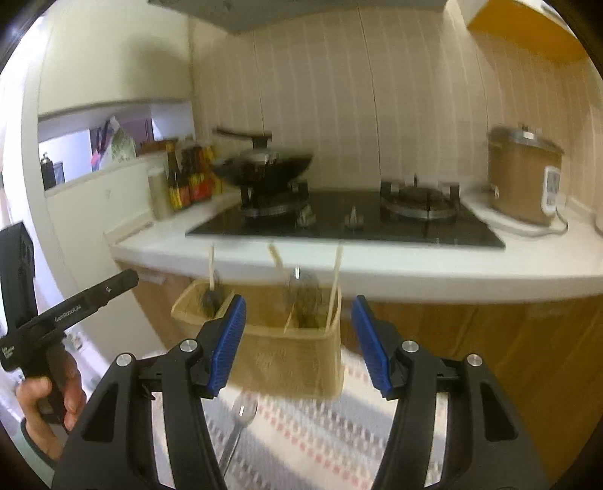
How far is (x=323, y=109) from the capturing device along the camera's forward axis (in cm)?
76.1

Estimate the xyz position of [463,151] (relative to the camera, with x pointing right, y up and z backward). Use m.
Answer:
(0.606, 0.345, -0.649)

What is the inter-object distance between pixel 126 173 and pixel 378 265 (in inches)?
33.34

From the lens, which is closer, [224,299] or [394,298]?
[224,299]

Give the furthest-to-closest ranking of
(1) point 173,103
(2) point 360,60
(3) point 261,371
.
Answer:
(1) point 173,103 → (2) point 360,60 → (3) point 261,371

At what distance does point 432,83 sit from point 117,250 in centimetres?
120.8

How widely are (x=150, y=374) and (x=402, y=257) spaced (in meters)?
0.354

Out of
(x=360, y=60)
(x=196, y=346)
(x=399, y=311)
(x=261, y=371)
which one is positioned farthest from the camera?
(x=360, y=60)

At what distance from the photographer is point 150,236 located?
58.3cm

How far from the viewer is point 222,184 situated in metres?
1.013

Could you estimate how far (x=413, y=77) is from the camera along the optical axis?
1.943 feet

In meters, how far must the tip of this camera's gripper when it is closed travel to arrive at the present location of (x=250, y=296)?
0.161

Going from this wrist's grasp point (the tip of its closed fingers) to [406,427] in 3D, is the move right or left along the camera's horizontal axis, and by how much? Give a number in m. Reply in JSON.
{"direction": "right", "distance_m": 0.027}

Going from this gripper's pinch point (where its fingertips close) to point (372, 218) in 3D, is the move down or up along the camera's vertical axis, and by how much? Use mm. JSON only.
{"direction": "up", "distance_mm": 96}

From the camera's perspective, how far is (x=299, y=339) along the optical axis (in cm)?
19.0

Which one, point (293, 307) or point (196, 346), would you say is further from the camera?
point (293, 307)

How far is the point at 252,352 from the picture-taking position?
21.6cm

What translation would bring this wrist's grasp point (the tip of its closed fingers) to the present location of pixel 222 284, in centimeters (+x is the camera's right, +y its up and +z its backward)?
(-9.9, -1.4, -14.7)

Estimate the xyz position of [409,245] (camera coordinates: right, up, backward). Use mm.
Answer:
(189, -1, -371)

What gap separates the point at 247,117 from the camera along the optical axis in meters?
0.858

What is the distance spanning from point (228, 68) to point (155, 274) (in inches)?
35.38

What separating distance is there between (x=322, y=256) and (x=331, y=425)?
256 millimetres

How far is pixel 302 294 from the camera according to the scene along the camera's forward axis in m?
0.246

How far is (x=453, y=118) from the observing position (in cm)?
61.0

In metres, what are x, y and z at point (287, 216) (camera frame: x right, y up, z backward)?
(-0.031, 0.069, -0.564)

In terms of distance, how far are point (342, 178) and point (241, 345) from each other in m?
0.769
